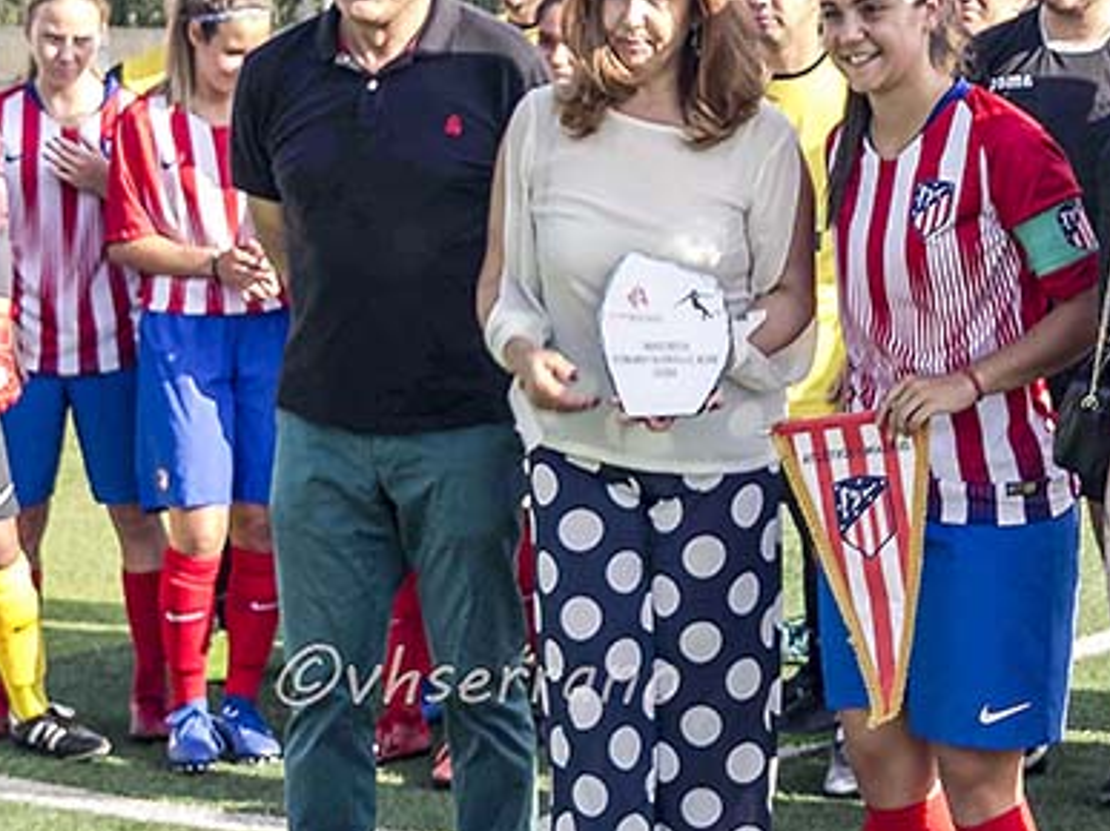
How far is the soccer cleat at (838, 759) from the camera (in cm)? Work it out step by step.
Edges: (837, 726), (850, 798)
Physical size ≈ 17.6 cm
Size in the image = √((850 - 837)² + (798 - 726)²) = 73 px
Focal length ≈ 2420 px
Depth = focal length × physical size / size in the image = 2420 × 17.6 / 73 = 583.5 cm
